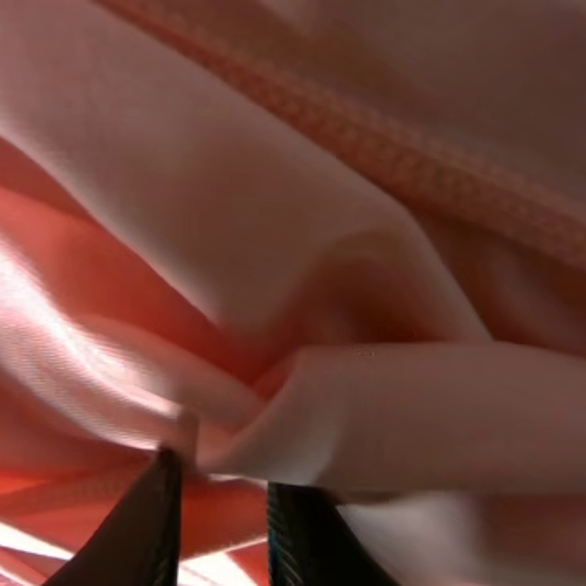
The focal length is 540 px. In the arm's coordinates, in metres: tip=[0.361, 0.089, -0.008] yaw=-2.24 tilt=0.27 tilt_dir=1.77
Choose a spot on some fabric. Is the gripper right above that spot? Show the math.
Fabric: pixel (326, 242)
Going straight down, the gripper lands at: (223, 492)
Gap right in the image ≈ 0.012 m
Gap up in the image ≈ 0.049 m
Image right, in the arm's axes = (cos(yaw), sin(yaw)) = (cos(-2.24), sin(-2.24)) = (-0.620, -0.784)
Image up, in the arm's axes = (-sin(yaw), cos(yaw)) = (0.784, -0.620)
Move = gap right * image right + gap up * image up = 0.012 * (-0.620, -0.784) + 0.049 * (0.784, -0.620) = (0.031, -0.040) m
Goal = tip + move = (0.361, 0.089) + (0.031, -0.040) = (0.392, 0.049) m
Length of the move = sqrt(0.031^2 + (-0.040)^2) = 0.051 m
Lined up (within 0.02 m)? 0.051 >= 0.02, so no
